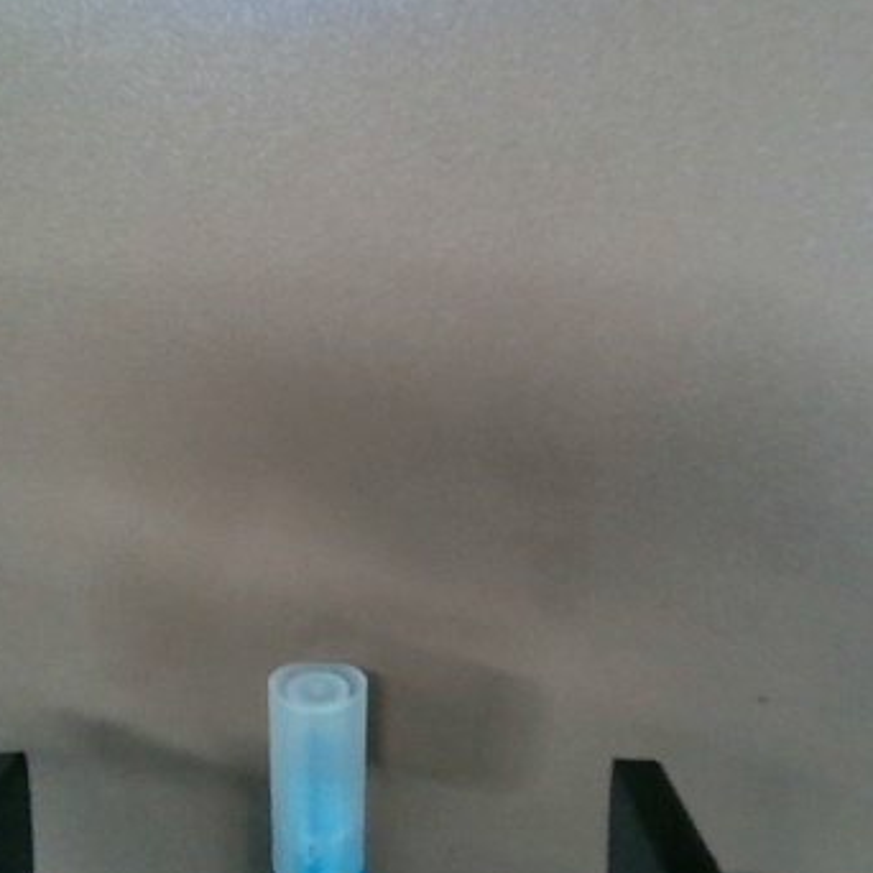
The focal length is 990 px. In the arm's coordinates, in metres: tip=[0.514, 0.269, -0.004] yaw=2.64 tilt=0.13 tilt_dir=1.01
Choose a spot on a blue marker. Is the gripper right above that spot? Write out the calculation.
Blue marker: at (317, 843)
Spot straight below the gripper: (331, 784)
Offset right in the image ≈ -0.002 m
Offset up in the image ≈ -0.007 m
Image right, in the arm's axes = (cos(yaw), sin(yaw)) = (cos(2.64), sin(2.64)) = (-0.877, 0.481)
Image up, in the arm's axes = (-sin(yaw), cos(yaw)) = (-0.481, -0.877)
Move = offset right × image right + offset up × image up = -0.002 × (-0.877, 0.481) + (-0.007) × (-0.481, -0.877) = (0.005, 0.005) m
New position = tip + move = (0.514, 0.269) + (0.005, 0.005) = (0.519, 0.274) m
Distance to move = √(0.005² + 0.005²) = 0.007 m
Lined up (within 0.02 m)? 0.007 < 0.02, so yes
